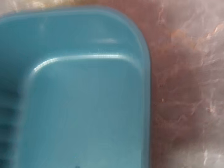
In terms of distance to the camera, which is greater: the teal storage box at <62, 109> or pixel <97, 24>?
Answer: the teal storage box at <62, 109>
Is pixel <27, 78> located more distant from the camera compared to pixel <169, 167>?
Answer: yep
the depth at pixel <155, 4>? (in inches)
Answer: approximately 9.0 in
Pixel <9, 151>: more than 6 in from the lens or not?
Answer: yep
